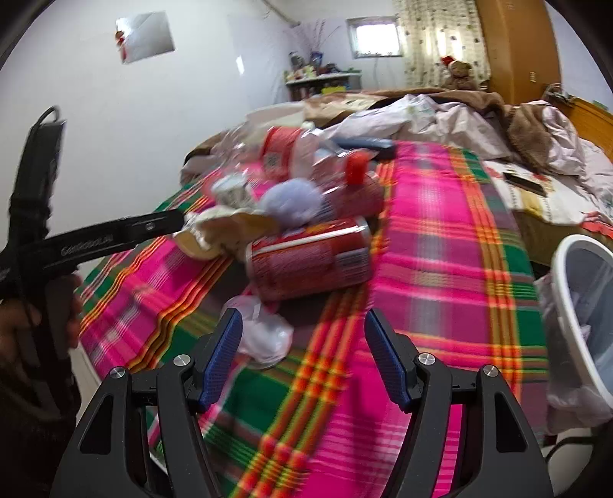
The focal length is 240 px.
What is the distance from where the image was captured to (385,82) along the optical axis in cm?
192.4

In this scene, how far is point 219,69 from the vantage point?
1312 mm

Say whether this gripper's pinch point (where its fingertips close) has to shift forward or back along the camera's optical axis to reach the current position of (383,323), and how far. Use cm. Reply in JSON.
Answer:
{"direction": "back", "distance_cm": 3.2}

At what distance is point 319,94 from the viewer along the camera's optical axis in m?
2.10

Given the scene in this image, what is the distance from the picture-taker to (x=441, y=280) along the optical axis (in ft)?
0.55

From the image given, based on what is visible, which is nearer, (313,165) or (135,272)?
(313,165)

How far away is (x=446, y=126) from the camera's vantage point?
555 mm

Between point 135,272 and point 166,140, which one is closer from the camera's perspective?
point 135,272

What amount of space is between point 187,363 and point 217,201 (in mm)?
214

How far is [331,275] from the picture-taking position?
158 millimetres

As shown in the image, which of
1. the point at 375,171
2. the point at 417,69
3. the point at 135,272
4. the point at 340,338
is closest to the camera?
the point at 340,338

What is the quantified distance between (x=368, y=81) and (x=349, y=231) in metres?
2.73

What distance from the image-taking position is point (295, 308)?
0.18 metres

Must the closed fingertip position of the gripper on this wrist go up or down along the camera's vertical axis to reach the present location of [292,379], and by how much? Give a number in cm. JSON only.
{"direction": "down", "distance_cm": 4.3}

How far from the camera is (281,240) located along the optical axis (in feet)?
0.54

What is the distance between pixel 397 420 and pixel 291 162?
205 millimetres

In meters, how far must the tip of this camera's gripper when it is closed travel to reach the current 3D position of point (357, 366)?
0.05

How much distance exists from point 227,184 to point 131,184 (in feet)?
4.07

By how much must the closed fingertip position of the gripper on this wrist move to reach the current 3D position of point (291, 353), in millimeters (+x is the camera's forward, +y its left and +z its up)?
(22, 7, -30)

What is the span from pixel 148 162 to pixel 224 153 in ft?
4.23

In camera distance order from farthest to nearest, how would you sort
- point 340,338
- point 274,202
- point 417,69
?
point 417,69 → point 274,202 → point 340,338

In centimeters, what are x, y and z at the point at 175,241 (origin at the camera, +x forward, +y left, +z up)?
(21.3, 12.5, 1.4)

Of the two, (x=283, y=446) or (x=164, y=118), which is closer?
(x=283, y=446)

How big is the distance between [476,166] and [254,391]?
0.44m

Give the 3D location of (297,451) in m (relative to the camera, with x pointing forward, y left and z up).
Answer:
(0.099, 0.001, -0.110)

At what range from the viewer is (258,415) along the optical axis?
0.393ft

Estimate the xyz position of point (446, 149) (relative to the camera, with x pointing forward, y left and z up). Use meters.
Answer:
(0.359, -0.281, 0.204)
